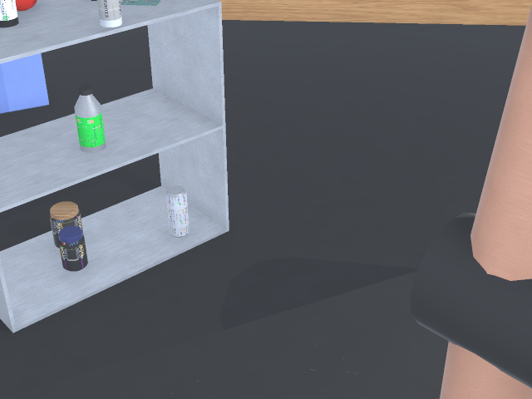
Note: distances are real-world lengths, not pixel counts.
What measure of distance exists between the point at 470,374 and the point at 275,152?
193.9cm

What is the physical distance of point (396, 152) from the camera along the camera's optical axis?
250.9cm

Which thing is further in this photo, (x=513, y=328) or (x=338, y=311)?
(x=338, y=311)

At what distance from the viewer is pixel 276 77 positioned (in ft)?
9.97

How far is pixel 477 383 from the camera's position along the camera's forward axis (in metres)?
0.60

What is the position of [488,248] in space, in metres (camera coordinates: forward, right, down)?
(0.555, 0.158, 0.035)

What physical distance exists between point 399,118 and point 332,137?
28.3 centimetres

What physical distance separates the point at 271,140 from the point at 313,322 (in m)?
1.74

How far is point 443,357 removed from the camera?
827 millimetres

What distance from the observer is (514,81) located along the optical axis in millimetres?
528

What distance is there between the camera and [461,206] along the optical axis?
222.9cm

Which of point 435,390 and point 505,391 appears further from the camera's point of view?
point 435,390

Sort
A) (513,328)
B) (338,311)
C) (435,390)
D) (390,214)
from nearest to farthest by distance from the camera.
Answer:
(513,328) < (435,390) < (338,311) < (390,214)

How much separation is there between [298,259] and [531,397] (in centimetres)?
141.1

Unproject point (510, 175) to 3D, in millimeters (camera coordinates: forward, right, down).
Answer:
(530, 167, -16)

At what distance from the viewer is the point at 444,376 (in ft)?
2.10

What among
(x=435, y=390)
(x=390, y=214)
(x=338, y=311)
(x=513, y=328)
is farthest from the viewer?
(x=390, y=214)

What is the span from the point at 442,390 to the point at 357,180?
172.8 centimetres

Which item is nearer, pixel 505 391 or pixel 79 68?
pixel 505 391

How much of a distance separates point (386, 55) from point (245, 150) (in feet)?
3.31

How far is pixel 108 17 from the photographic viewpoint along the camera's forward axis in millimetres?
1634

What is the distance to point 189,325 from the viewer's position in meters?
1.79

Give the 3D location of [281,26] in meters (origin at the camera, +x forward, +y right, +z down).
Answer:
(3.550, 0.070, -0.790)
